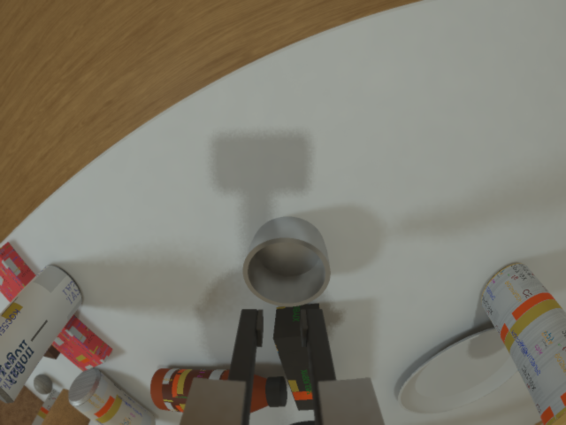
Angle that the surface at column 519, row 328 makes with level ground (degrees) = 90
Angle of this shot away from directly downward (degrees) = 26
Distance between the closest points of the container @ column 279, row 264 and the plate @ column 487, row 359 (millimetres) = 148
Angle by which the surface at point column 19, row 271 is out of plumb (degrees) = 1
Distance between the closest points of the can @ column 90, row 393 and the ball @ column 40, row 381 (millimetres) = 159
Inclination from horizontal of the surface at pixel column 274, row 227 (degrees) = 86
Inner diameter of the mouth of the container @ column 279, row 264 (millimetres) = 45
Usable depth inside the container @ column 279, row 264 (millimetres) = 26
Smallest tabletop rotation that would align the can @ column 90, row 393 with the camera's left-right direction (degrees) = 66
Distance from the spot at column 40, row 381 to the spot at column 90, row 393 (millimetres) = 228
